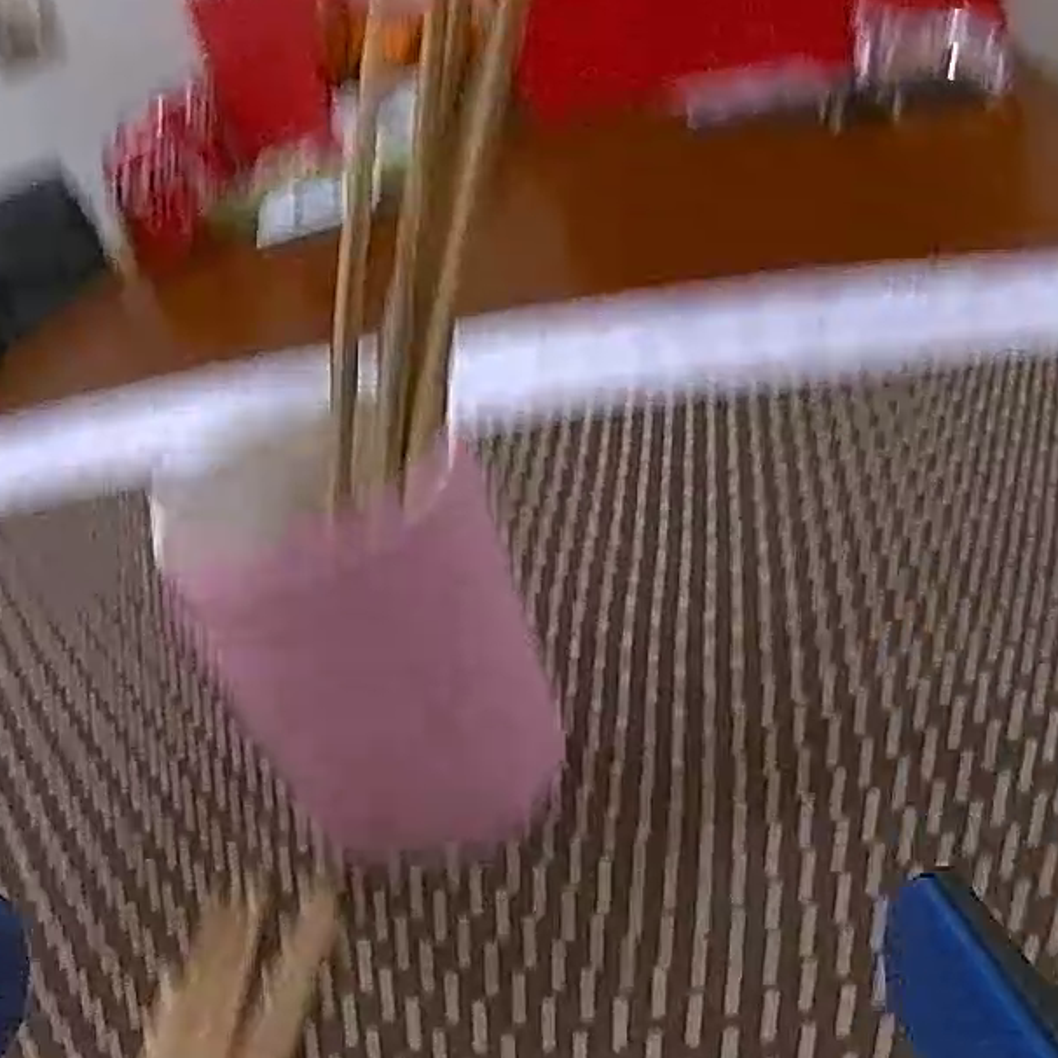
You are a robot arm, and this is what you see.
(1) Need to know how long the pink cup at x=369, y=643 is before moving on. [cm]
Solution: Roughly 11.8 cm
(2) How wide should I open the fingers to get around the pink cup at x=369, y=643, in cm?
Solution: Roughly 7.7 cm
